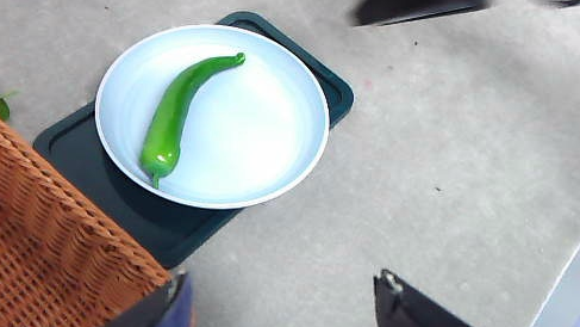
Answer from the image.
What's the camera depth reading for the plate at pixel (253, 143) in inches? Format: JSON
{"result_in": 19.1}
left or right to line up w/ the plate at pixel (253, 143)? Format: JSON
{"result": "left"}
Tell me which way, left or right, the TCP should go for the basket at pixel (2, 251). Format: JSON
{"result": "left"}
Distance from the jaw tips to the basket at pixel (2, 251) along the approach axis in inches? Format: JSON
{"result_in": 9.2}
